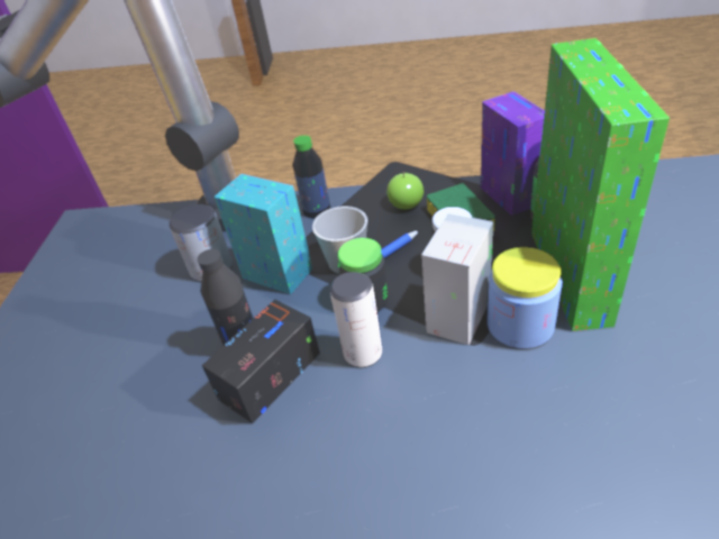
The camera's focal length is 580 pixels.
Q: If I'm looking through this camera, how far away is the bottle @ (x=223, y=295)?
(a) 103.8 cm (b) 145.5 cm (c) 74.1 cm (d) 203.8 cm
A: c
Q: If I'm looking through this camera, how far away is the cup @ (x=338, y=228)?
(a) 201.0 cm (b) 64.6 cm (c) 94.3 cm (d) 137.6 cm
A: c
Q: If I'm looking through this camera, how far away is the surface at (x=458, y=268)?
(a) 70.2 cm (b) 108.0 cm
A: a
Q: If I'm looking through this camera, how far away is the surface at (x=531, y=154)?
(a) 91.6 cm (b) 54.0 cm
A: a
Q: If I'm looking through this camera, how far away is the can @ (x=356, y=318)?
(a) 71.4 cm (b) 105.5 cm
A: a
